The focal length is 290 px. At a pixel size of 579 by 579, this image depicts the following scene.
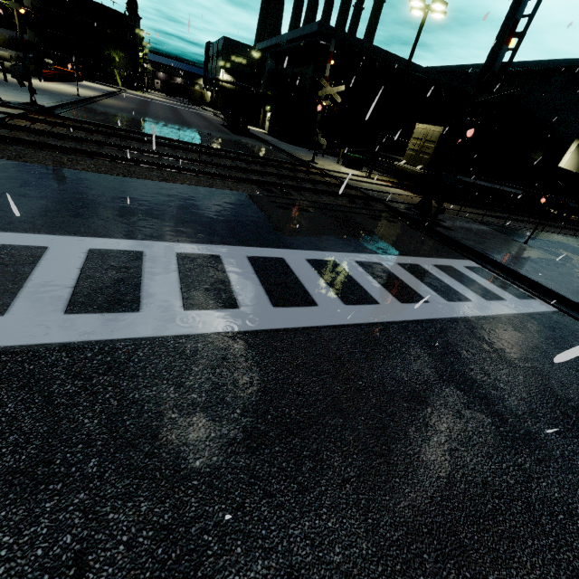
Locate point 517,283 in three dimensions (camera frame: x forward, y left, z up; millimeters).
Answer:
(8609, -6766, 175)

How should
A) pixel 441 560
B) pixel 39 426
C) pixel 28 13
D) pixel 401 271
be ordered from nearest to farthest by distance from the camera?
pixel 441 560 < pixel 39 426 < pixel 401 271 < pixel 28 13

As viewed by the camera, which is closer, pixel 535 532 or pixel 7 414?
pixel 7 414

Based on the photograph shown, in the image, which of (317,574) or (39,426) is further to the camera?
(39,426)

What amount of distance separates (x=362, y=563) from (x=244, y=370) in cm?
202

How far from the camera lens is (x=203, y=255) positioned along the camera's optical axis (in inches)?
226

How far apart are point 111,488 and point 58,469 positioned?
17.6 inches

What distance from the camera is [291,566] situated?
2.05 metres

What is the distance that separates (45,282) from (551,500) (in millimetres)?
6534

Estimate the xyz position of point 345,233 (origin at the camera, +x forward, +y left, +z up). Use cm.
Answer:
(916, -176, 176)

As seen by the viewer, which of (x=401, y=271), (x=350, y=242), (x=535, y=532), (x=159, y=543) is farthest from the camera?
(x=350, y=242)

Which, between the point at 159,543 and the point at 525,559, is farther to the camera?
the point at 525,559

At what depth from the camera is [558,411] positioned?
13.7 ft

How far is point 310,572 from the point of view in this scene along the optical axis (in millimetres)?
2053

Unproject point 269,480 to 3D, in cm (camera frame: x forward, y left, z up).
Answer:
(250, 18, -165)

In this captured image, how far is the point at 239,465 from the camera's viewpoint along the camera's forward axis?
2.55m

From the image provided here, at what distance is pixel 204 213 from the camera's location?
7.79 metres

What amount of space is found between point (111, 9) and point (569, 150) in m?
77.3

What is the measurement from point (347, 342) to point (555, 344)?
16.0 ft

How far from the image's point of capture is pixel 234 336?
13.0ft

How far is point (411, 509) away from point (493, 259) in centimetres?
948

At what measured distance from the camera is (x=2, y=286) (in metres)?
3.76

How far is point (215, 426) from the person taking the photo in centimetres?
281
